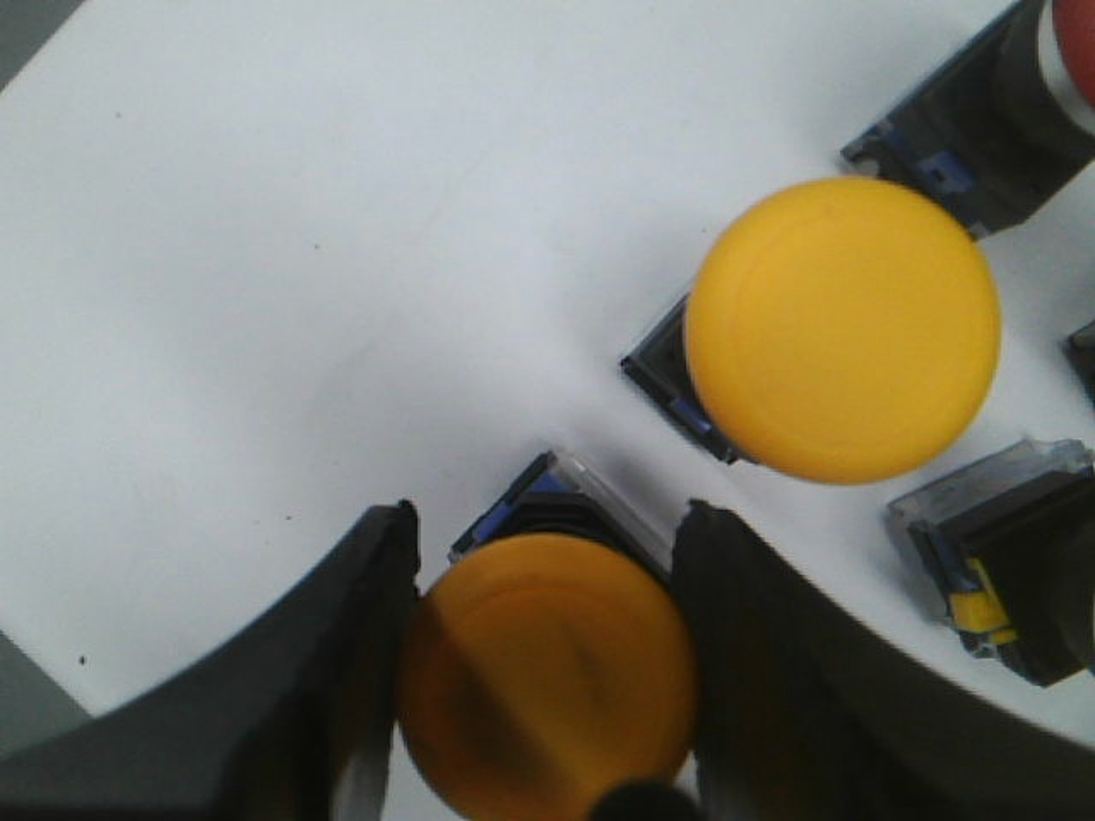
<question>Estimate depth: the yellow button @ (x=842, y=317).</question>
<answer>10.2 centimeters.</answer>
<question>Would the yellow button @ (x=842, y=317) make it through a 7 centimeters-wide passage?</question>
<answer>Yes.</answer>
